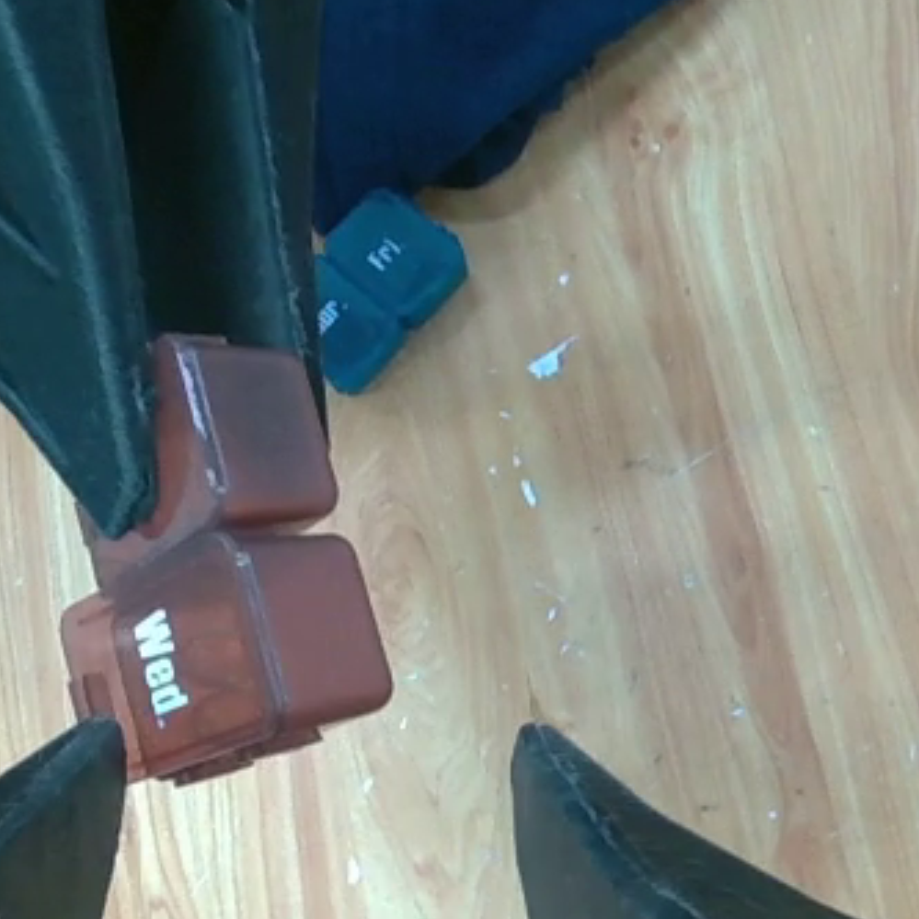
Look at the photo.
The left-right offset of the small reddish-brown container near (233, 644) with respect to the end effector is 1.0 cm to the left.
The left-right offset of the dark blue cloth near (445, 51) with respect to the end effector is 3.0 cm to the right.
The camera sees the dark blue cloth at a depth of 30.7 cm.
